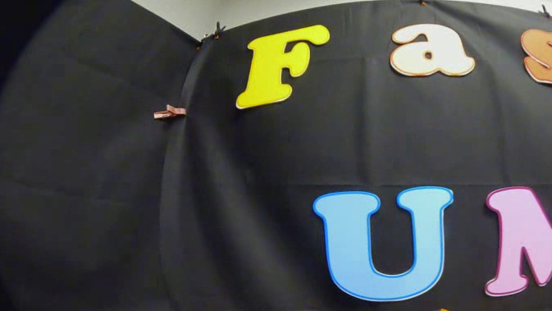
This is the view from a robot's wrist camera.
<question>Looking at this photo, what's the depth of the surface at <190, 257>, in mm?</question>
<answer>713 millimetres</answer>
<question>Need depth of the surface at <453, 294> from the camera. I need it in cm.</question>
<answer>37.5 centimetres</answer>
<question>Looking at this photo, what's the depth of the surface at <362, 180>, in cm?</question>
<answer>54.6 centimetres</answer>
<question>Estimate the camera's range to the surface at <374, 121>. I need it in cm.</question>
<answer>57.3 centimetres</answer>
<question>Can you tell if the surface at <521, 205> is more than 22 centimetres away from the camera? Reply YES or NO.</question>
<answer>YES</answer>
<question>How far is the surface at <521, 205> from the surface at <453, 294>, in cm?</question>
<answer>27.2 centimetres</answer>
